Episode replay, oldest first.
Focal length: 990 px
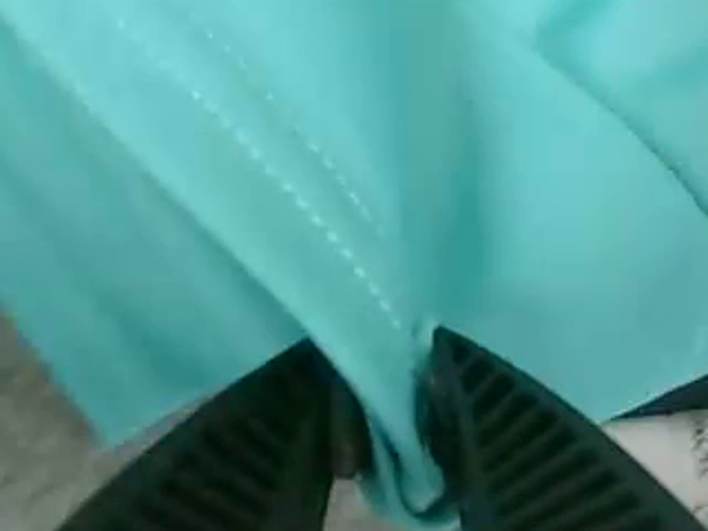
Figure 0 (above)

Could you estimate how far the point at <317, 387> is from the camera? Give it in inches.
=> 4.8
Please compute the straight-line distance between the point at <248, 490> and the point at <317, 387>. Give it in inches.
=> 0.8
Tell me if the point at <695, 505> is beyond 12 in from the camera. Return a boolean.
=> false
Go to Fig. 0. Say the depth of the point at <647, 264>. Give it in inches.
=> 7.2
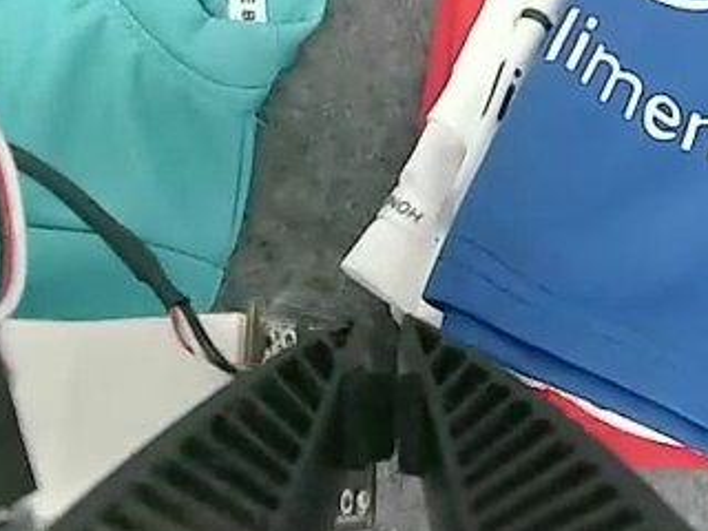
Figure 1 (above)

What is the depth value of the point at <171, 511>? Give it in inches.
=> 3.9
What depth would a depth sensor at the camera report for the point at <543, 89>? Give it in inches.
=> 10.5
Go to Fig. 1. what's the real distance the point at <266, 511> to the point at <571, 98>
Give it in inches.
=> 7.7
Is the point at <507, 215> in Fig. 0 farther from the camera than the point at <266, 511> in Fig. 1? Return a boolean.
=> true
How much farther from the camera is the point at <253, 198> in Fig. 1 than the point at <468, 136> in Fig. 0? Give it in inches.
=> 4.8
